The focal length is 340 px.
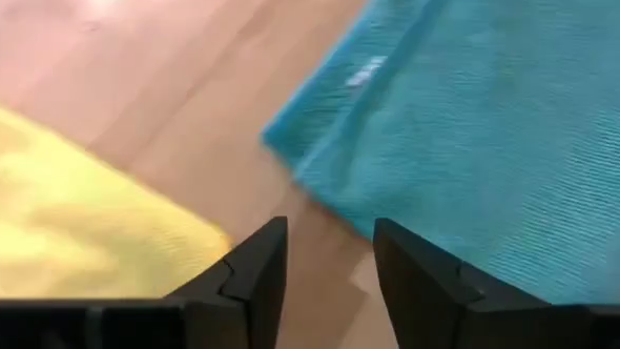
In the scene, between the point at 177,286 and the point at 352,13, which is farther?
the point at 352,13

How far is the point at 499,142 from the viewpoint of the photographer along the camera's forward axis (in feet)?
0.494

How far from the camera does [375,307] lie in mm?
136

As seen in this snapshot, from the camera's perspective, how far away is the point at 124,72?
16.2cm

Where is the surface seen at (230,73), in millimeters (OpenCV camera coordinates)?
(-38, -48, 161)

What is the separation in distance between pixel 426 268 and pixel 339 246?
7.3cm

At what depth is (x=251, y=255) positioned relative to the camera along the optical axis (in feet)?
0.246

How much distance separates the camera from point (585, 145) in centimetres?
15.0

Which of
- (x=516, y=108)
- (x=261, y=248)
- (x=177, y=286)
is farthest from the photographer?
(x=516, y=108)

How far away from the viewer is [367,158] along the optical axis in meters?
0.150

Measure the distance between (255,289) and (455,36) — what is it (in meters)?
0.156

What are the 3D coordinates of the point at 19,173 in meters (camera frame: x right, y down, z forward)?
(-0.126, 0.000, 0.144)

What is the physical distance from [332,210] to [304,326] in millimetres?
48

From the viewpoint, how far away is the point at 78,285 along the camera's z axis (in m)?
0.133

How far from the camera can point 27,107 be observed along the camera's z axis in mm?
158

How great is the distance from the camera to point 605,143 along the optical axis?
5.90 inches

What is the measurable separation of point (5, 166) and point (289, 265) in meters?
0.130

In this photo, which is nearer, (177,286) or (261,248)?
(261,248)

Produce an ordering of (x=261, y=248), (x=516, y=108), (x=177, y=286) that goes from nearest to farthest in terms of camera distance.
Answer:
(x=261, y=248) < (x=177, y=286) < (x=516, y=108)

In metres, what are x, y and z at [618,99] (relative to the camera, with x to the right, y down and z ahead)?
(0.140, -0.034, 0.154)

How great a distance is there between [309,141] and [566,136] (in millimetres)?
114

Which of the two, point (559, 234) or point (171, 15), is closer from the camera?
point (559, 234)

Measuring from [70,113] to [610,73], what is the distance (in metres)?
0.251
